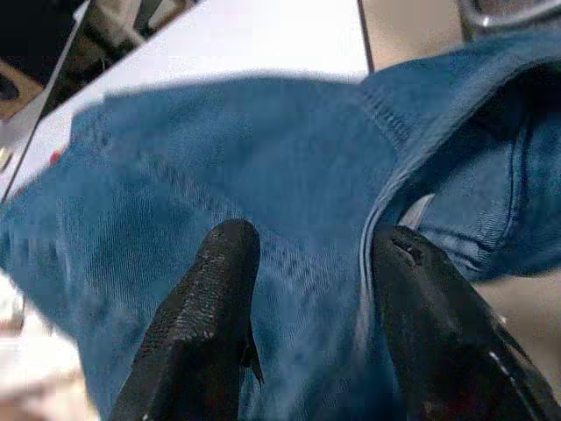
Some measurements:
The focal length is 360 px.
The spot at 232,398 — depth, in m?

0.068 metres

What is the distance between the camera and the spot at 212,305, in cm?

6.4 centimetres

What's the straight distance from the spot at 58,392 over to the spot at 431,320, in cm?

20.0 centimetres

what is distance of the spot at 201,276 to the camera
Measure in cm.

7.0 centimetres

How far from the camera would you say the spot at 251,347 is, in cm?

8.1 centimetres

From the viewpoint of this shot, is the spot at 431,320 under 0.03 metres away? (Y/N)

N

